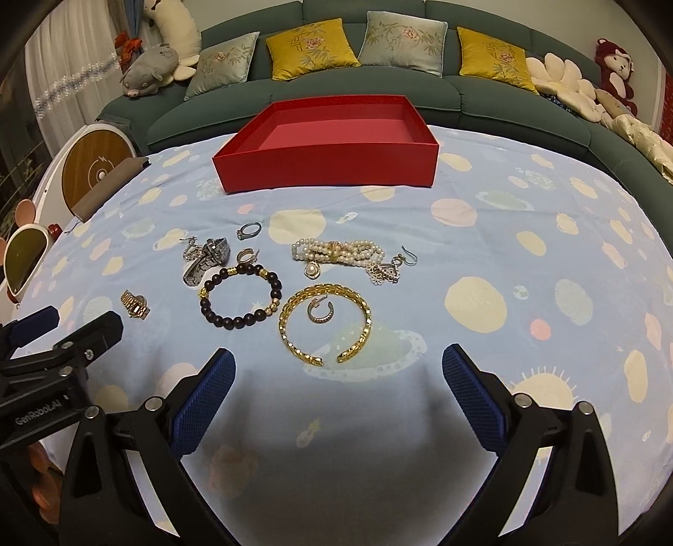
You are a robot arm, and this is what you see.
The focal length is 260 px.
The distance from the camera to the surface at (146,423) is 2.0in.
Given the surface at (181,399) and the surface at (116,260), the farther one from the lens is the surface at (116,260).
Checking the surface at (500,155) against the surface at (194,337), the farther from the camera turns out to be the surface at (500,155).
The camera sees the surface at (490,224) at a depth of 8.3in.
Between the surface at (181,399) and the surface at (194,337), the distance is 4.3in.
